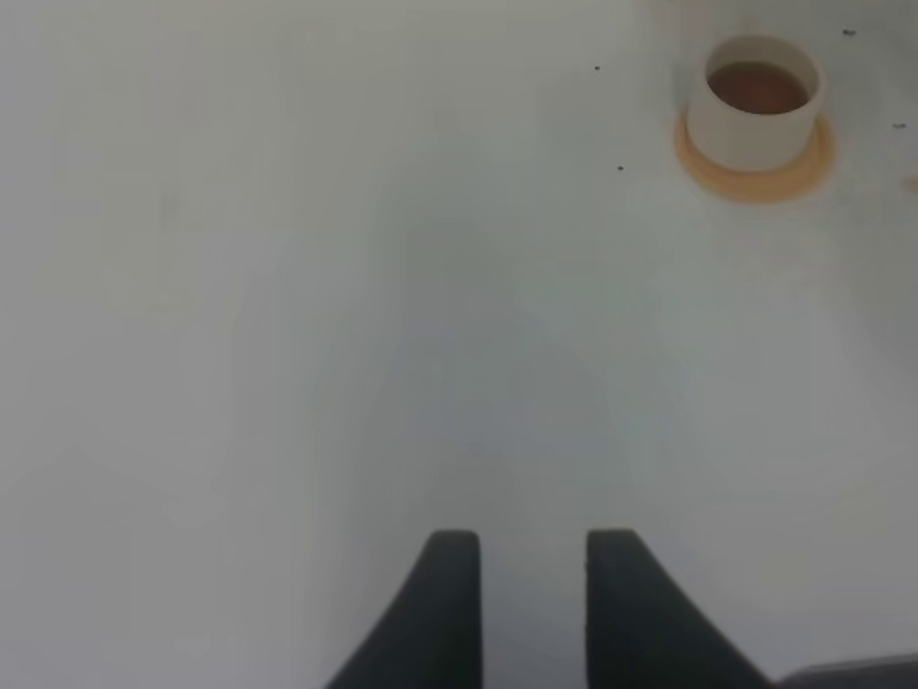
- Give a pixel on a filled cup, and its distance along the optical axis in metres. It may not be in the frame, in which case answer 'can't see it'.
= column 760, row 95, 0.451 m
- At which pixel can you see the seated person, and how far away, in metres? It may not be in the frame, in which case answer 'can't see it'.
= can't see it
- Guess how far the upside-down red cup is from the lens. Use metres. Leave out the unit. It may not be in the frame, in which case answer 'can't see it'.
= can't see it
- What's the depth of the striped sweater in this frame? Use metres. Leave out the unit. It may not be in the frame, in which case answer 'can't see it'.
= can't see it
